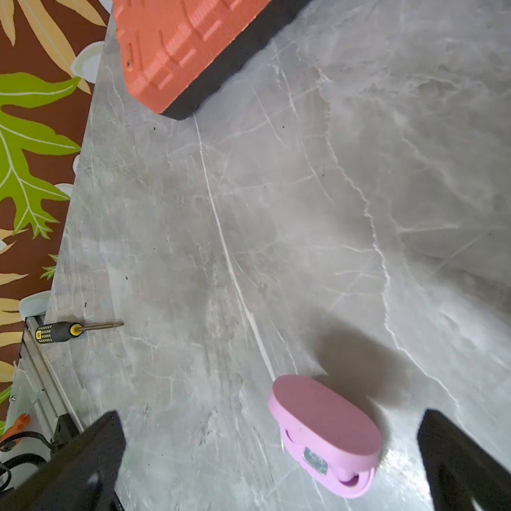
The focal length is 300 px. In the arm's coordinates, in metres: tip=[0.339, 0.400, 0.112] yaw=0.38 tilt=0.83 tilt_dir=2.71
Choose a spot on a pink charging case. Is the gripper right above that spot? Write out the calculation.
Pink charging case: pixel (330, 435)
Going straight down, the gripper lands at: (365, 365)
Gap right in the image ≈ -0.001 m
Gap up in the image ≈ -0.020 m
Image right, in the arm's axes = (cos(yaw), sin(yaw)) = (cos(0.38), sin(0.38)) = (0.929, 0.371)
Image up, in the arm's axes = (-sin(yaw), cos(yaw)) = (-0.371, 0.929)
Move = gap right × image right + gap up × image up = -0.001 × (0.929, 0.371) + (-0.020) × (-0.371, 0.929) = (0.006, -0.019) m
Target = tip + move = (0.339, 0.400) + (0.006, -0.019) = (0.345, 0.381) m
Distance to move = √(0.006² + (-0.019)²) = 0.01992 m
Lined up (within 0.02 m)? 0.01992 < 0.02, so yes
